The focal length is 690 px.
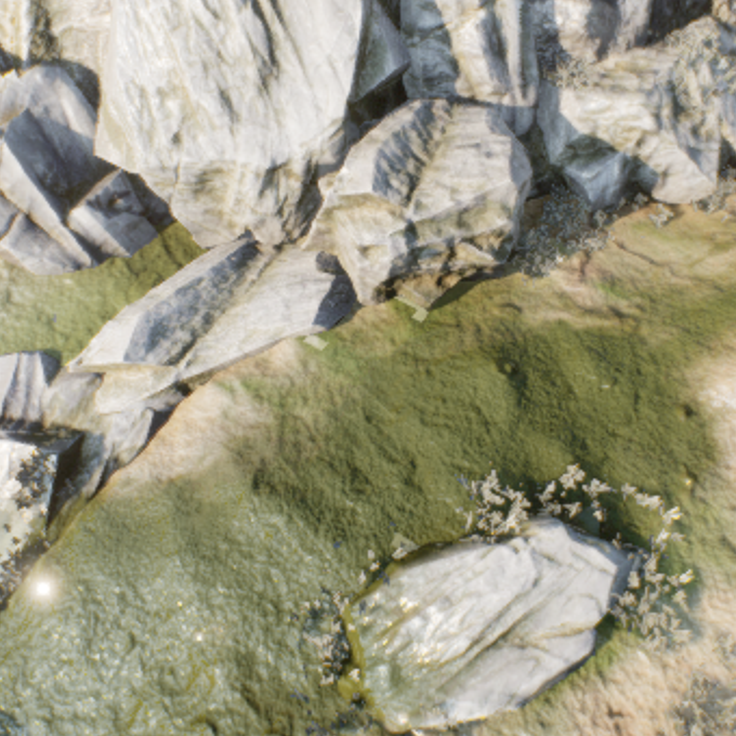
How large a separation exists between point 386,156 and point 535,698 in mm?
8105

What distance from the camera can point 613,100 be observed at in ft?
39.9

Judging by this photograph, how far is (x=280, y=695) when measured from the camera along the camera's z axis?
9.86 metres

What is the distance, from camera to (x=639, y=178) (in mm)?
12815

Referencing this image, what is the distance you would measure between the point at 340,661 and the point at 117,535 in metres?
3.97

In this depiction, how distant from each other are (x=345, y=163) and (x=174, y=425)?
17.6 feet

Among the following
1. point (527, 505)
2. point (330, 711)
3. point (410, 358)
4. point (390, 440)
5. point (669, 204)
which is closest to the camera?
point (330, 711)

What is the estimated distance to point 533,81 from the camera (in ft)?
41.3

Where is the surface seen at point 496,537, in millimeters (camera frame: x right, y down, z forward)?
(1833, 2337, 10048)

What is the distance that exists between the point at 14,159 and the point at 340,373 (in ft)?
23.4

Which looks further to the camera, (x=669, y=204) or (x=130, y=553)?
(x=669, y=204)

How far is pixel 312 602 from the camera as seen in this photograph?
10.2 m

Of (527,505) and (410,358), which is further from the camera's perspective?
(410,358)

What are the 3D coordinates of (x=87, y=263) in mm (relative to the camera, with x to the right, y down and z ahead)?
(-5434, -2108, 13492)

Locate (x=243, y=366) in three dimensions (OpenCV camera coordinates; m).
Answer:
(-2.18, -0.09, 12.36)

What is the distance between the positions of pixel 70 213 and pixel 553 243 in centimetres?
919

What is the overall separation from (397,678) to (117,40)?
36.2 feet

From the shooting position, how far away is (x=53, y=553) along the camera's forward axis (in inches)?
444

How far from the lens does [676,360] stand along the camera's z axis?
447 inches

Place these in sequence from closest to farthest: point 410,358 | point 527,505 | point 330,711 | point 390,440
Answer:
point 330,711 < point 527,505 < point 390,440 < point 410,358

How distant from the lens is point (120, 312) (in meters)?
12.7

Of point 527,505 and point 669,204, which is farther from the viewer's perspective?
point 669,204

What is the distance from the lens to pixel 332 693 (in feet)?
31.9
